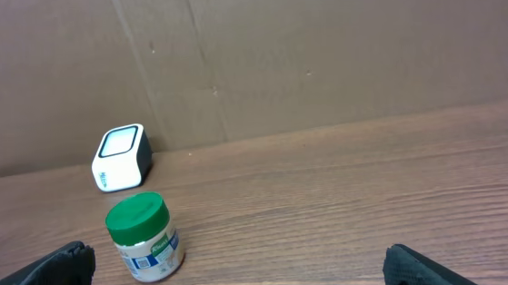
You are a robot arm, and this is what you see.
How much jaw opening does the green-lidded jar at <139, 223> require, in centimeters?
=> 6.2 centimeters
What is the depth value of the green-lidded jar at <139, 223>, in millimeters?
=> 302 millimeters
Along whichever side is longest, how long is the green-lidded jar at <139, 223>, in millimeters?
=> 100 millimeters
